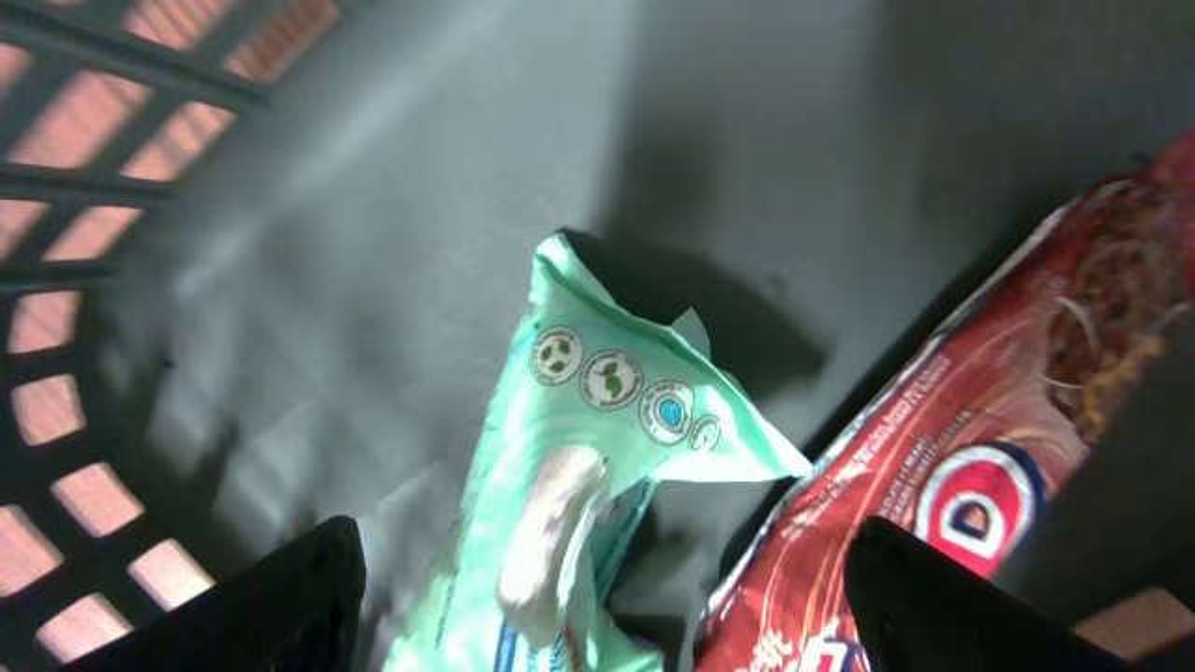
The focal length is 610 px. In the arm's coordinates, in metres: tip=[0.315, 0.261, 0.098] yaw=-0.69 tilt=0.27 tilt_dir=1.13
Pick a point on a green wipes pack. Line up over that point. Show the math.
Green wipes pack: pixel (617, 417)
Where the gripper would land: (610, 458)
Offset right in the image ≈ 0.001 m
Offset up in the image ≈ 0.008 m
Image right, in the arm's axes = (cos(yaw), sin(yaw)) = (cos(-0.69), sin(-0.69)) = (0.771, -0.637)
Image up, in the arm's axes = (-sin(yaw), cos(yaw)) = (0.637, 0.771)
Move = offset right × image right + offset up × image up = 0.001 × (0.771, -0.637) + 0.008 × (0.637, 0.771) = (0.006, 0.006) m
Target = tip + move = (0.315, 0.261) + (0.006, 0.006) = (0.321, 0.267) m
Length of the move = √(0.006² + 0.006²) = 0.008 m
Lined up before the move (within 0.02 m)? 0.008 < 0.02, so yes
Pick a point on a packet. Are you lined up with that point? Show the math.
Packet: pixel (964, 447)
Where the gripper would land: (610, 458)
Offset right in the image ≈ 0.080 m
Offset up in the image ≈ 0.000 m
Image right, in the arm's axes = (cos(yaw), sin(yaw)) = (cos(-0.69), sin(-0.69)) = (0.771, -0.637)
Image up, in the arm's axes = (-sin(yaw), cos(yaw)) = (0.637, 0.771)
Move = offset right × image right + offset up × image up = 0.080 × (0.771, -0.637) + 0.000 × (0.637, 0.771) = (0.062, -0.051) m
Target = tip + move = (0.315, 0.261) + (0.062, -0.051) = (0.377, 0.210) m
Length of the move = √(0.062² + (-0.051)²) = 0.080 m
Lined up (within 0.02 m)? 0.080 ≥ 0.02, so no
